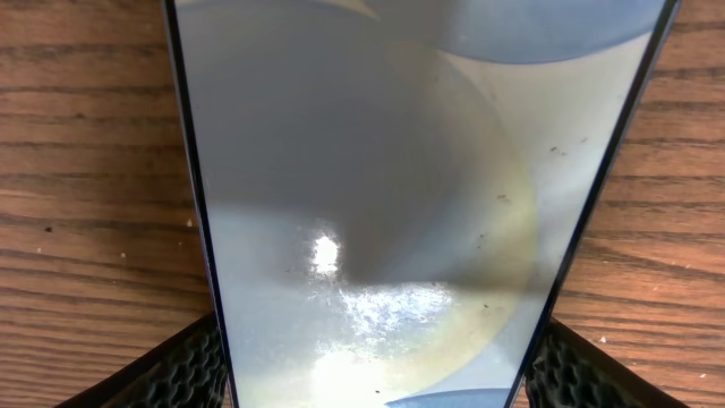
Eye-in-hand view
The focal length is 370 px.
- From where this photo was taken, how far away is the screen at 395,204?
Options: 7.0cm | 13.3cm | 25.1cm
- 7.0cm
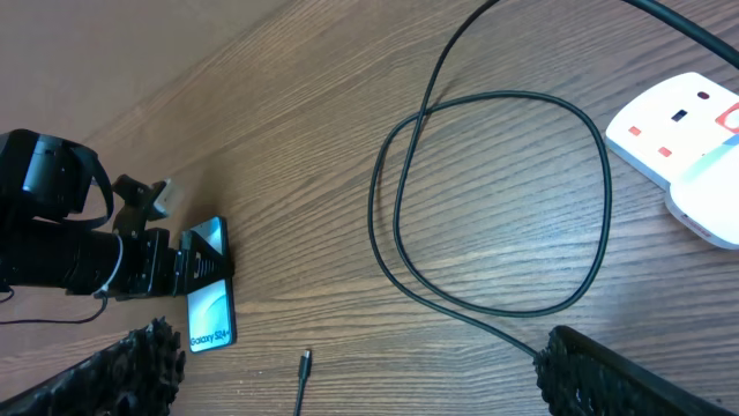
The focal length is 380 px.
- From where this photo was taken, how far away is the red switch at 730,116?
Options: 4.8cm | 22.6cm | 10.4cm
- 22.6cm
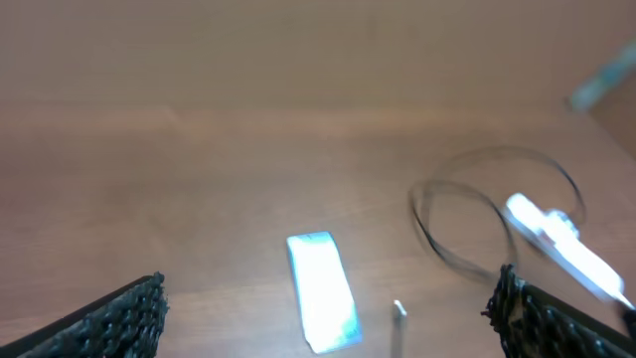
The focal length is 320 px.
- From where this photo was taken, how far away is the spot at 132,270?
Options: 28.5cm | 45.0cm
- 45.0cm
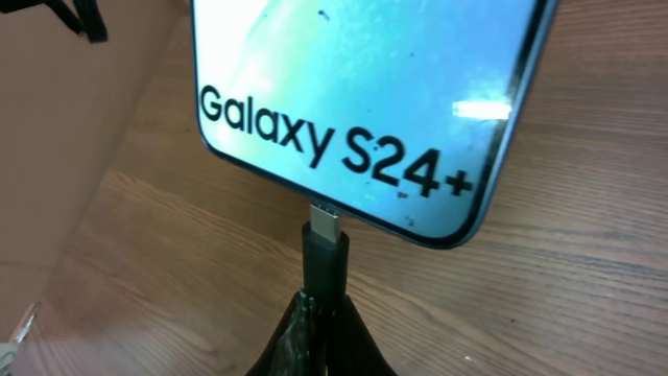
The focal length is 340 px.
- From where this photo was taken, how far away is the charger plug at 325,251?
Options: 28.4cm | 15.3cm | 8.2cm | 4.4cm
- 8.2cm
